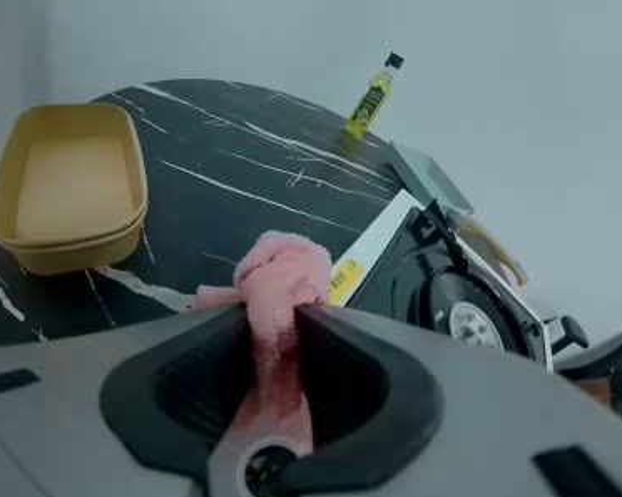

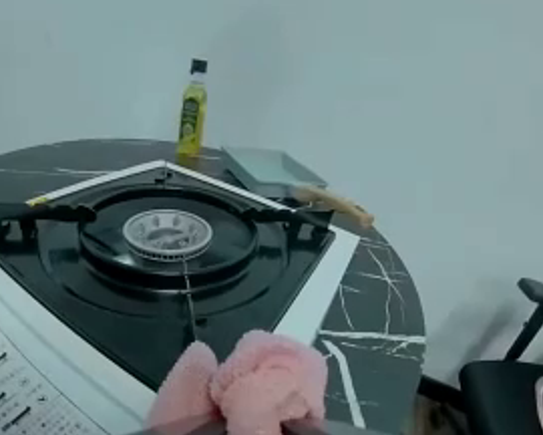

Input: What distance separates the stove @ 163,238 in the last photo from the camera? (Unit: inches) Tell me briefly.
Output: Depth: 9.0 inches.
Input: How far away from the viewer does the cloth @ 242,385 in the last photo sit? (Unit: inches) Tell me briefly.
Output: Its depth is about 3.6 inches.
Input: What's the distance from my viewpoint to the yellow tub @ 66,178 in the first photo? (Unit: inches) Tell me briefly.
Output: 6.6 inches.
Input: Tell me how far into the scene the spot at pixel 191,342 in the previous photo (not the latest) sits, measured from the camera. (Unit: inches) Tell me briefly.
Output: 2.9 inches, roughly.
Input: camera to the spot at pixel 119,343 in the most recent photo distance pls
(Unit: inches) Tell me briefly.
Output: Maybe 4.9 inches.
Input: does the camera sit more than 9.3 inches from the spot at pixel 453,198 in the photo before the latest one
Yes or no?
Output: yes
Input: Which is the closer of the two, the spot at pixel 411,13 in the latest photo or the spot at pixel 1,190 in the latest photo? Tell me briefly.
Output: The spot at pixel 1,190 in the latest photo is nearer the lens.
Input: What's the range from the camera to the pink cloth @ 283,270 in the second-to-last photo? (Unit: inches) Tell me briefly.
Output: 4.1 inches or so.
